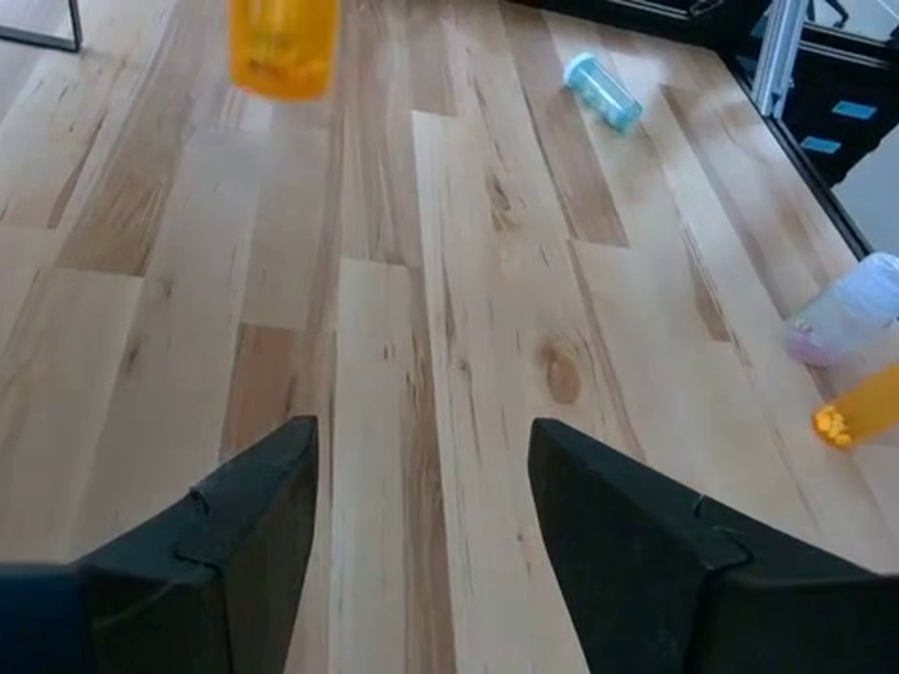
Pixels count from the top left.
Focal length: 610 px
> Along the direction of approach, how far does the white cap at (883, 289) lie ahead of the tips? Report lengths in inches.
About 7.6 inches, forward only.
> How far left/right must the TCP travel to sit in line with the white cap at (883, 289)? Report lengths in inches.
9.4 inches to the right.
